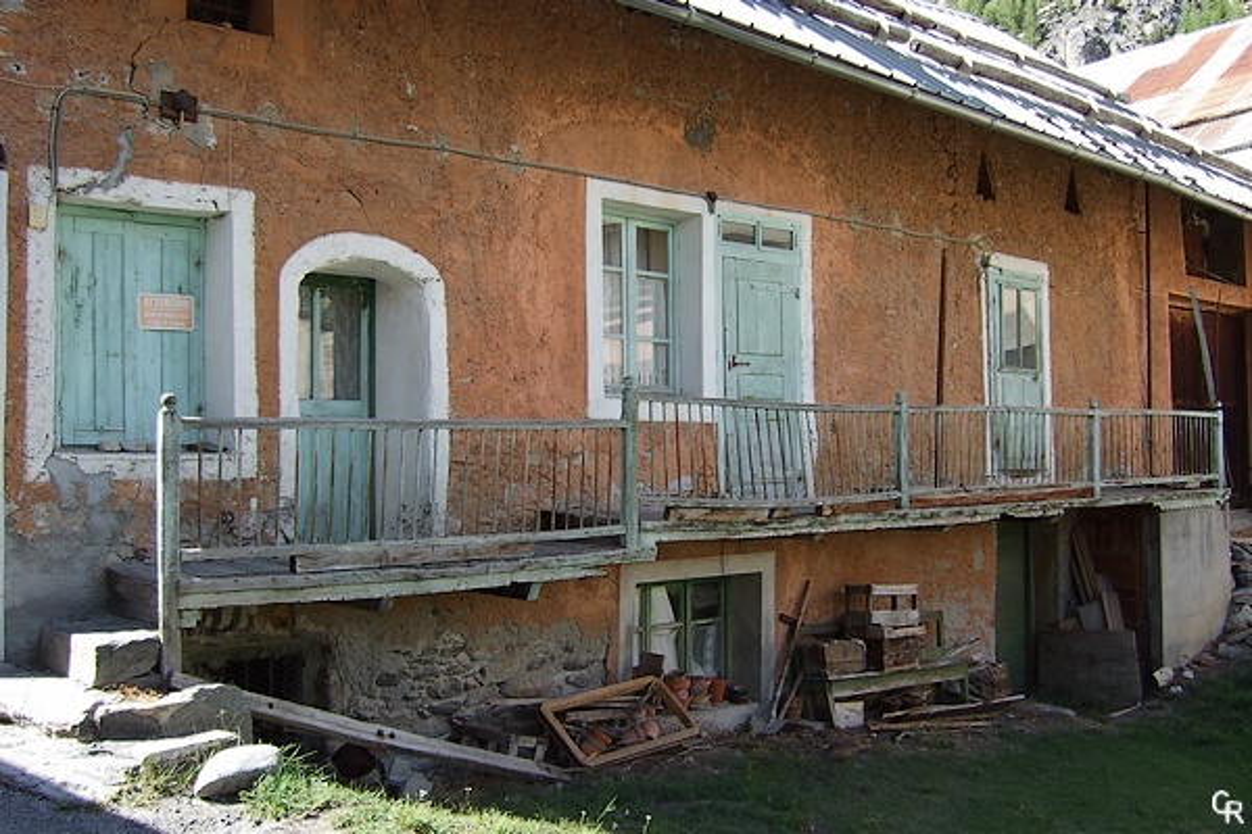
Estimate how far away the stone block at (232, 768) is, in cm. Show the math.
Edge pixels: (193, 795), (277, 746)
True size ≈ 38.6 cm
Size in pixels = √((277 − 193)² + (795 − 746)²) = 97 px
Focal length ≈ 1310 px
Depth = focal length × true size / size in pixels = 1310 × 38.6 / 97 = 521.3 cm
